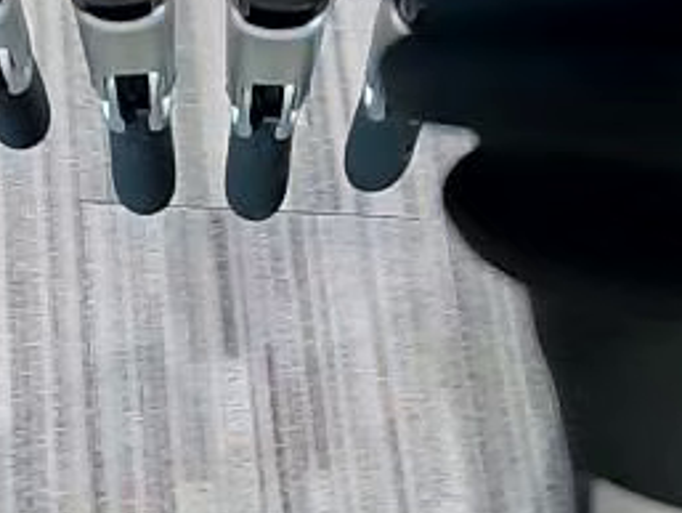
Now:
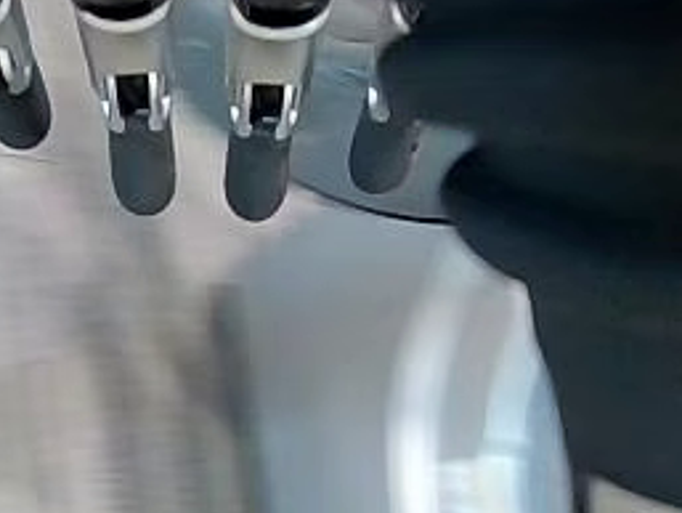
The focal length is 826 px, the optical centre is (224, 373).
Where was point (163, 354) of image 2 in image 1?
[527, 410]
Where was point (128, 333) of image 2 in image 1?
[493, 389]
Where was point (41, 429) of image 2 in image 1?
[415, 485]
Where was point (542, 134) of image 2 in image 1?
on the gripper
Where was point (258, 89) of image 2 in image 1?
on the gripper
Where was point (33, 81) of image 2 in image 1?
on the gripper
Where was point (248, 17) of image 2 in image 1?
on the gripper
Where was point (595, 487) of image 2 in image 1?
on the gripper
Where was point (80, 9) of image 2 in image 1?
on the gripper
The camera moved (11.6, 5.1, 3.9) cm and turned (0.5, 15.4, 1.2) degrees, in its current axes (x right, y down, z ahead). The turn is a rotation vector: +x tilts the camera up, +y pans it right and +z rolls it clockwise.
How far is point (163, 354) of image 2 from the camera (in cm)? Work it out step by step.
In image 1: (527, 410)
Lens distortion: small
Corrected for the turn = (527, 410) rotated by (-0.5, -15.4, -1.2) degrees = (293, 411)
Disparity in x = 293 - 163 = 130 px
Pixels from centre = 293 - 224 = 69 px
Depth = (focal length * move right - pixels from centre * move ahead) / disparity = (826 * 11.6 - 69 * 3.9) / 130 = (9581.6 - 269.1) / 130 = 9312.5 / 130 = 71.6 cm
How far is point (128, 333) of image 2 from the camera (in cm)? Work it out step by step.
In image 1: (493, 389)
Lens distortion: small
Corrected for the turn = (493, 389) rotated by (-0.5, -15.4, -1.2) degrees = (262, 392)
Disparity in x = 262 - 128 = 134 px
Pixels from centre = 262 - 224 = 38 px
Depth = (focal length * move right - pixels from centre * move ahead) / disparity = (826 * 11.6 - 38 * 3.9) / 134 = (9581.6 - 148.2) / 134 = 9433.4 / 134 = 70.4 cm
